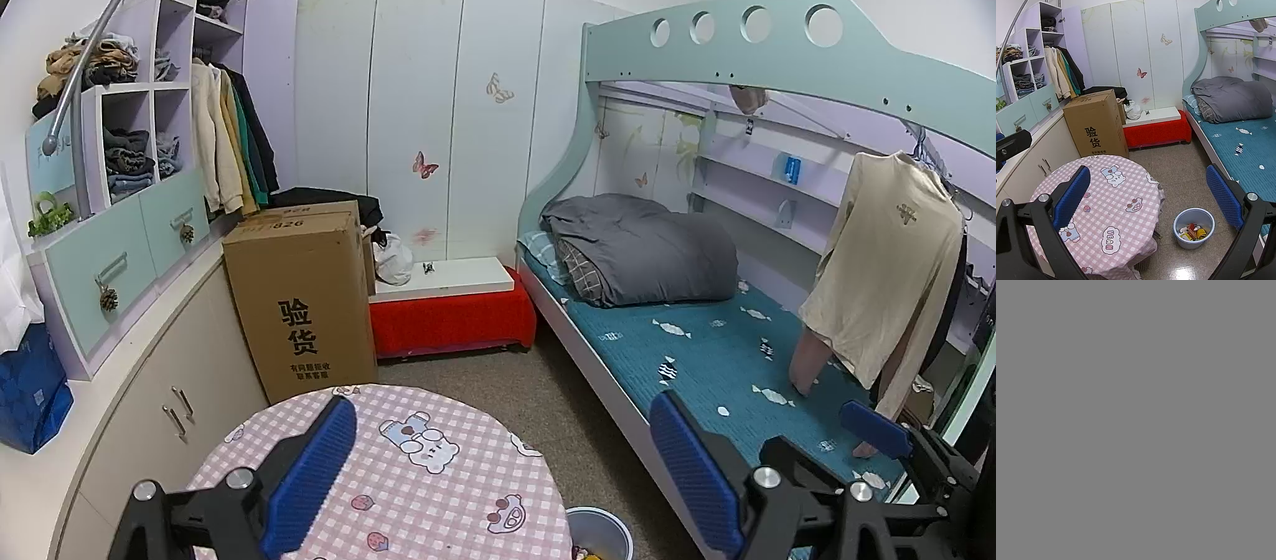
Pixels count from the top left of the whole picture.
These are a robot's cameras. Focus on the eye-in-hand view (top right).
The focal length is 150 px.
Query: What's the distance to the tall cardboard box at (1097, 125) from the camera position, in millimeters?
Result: Roughly 1317 millimeters.
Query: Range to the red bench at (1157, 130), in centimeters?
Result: Roughly 172.5 centimeters.
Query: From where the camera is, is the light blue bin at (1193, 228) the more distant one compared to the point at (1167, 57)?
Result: No.
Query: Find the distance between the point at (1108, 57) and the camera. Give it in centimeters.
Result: Roughly 163.2 centimeters.
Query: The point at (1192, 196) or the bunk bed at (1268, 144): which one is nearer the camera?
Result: The bunk bed at (1268, 144).
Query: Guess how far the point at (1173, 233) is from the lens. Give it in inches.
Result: Roughly 37.7 inches.
